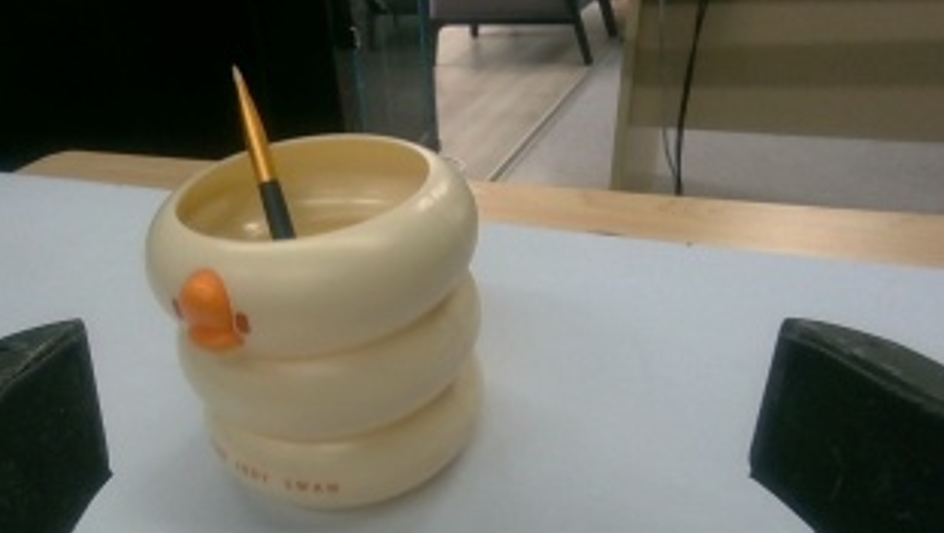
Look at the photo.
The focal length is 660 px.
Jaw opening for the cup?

9.1 centimetres.

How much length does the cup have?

12.8 centimetres.

